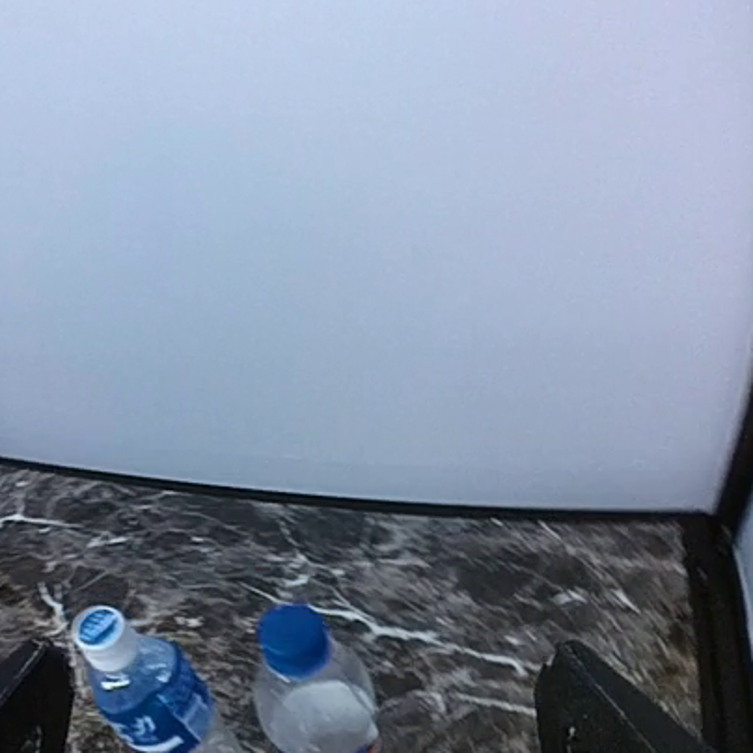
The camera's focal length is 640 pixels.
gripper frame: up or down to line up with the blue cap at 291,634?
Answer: down
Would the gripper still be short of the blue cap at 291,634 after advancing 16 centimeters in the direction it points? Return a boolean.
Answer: false
